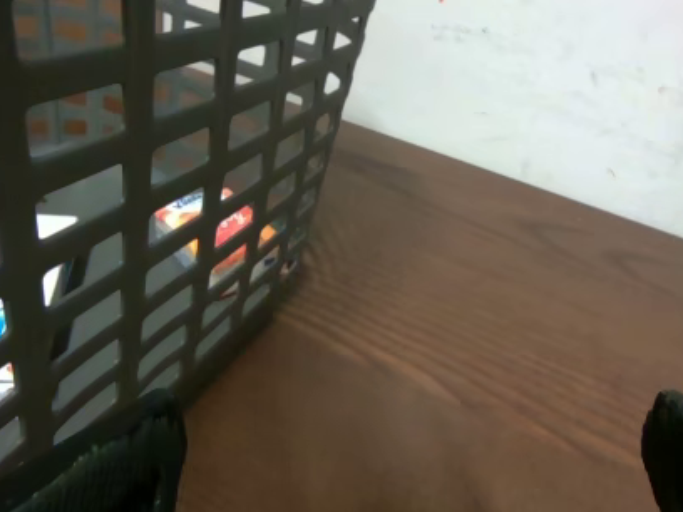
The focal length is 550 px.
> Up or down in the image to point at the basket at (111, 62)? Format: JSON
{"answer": "up"}
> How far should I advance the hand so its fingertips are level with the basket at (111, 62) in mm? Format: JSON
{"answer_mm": 49}
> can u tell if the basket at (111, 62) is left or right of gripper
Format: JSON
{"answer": "left"}
